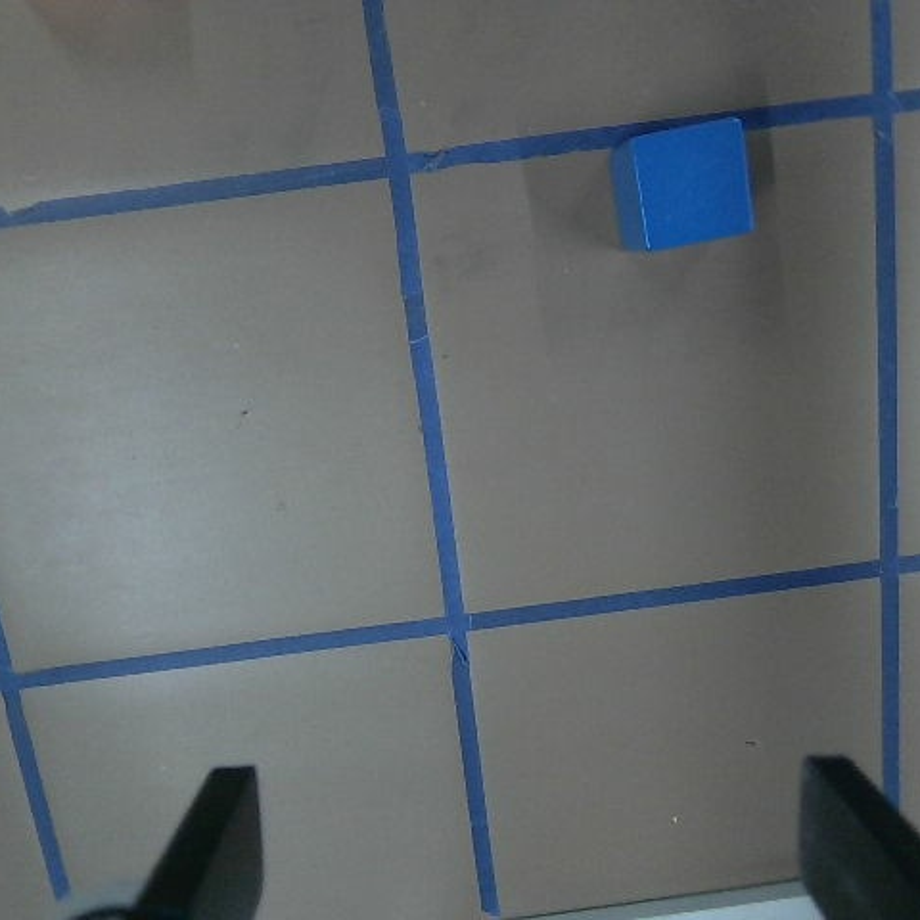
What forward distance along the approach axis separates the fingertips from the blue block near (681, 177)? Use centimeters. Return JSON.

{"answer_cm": 24.3}

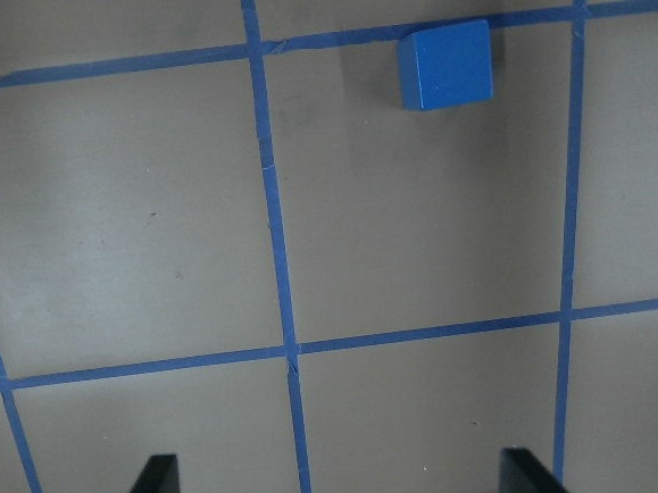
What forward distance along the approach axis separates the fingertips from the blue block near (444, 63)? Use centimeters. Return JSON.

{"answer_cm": 19.8}

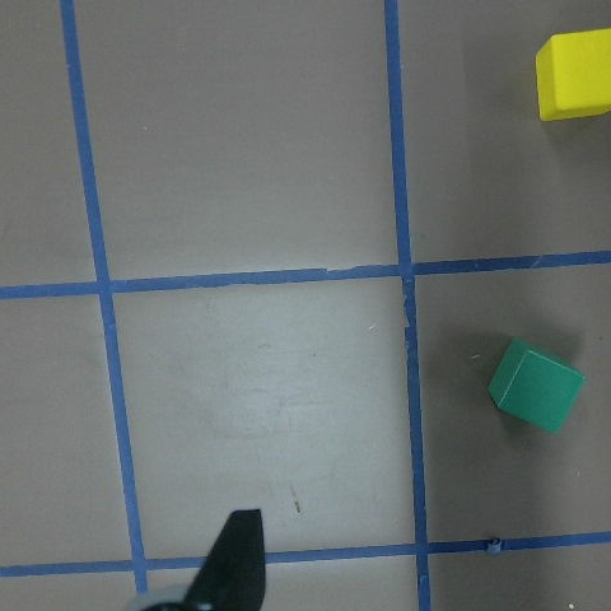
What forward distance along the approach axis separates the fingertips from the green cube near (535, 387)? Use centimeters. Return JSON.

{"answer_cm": 27.0}

